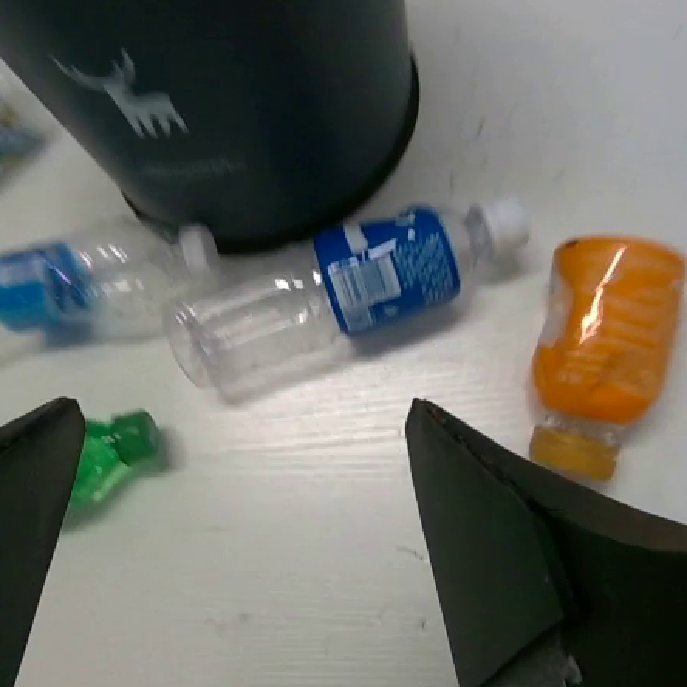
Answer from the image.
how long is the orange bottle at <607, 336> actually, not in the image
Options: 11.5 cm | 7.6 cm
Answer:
11.5 cm
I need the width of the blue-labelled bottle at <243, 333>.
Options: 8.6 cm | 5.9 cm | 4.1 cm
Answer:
5.9 cm
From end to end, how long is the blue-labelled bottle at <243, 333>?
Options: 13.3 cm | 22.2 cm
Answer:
22.2 cm
